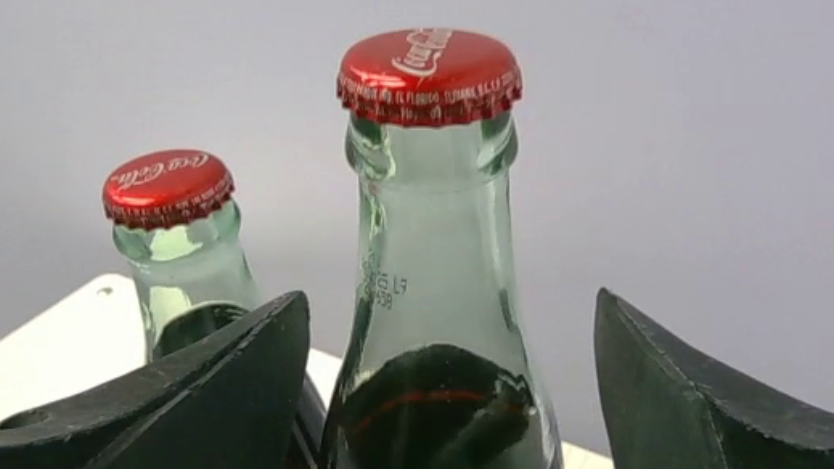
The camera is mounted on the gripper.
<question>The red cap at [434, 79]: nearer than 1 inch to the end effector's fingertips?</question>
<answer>No.</answer>
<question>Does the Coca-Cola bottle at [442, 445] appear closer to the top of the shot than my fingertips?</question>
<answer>No.</answer>
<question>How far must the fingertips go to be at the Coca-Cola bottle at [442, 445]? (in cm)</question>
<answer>3.5</answer>
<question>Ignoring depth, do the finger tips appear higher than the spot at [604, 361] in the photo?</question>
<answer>Yes.</answer>
